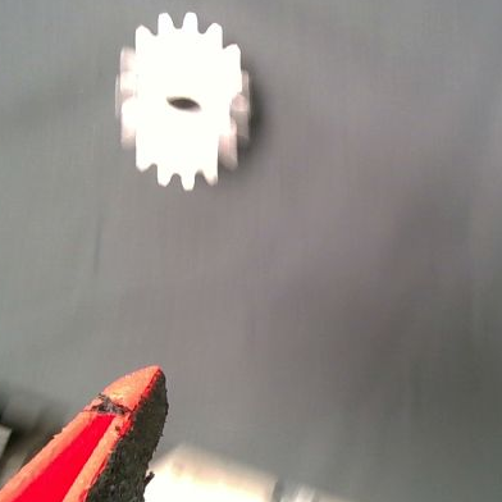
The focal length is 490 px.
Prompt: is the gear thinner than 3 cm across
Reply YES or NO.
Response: NO

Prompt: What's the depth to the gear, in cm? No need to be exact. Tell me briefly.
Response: Measured from the camera, the gear is 20 cm away.

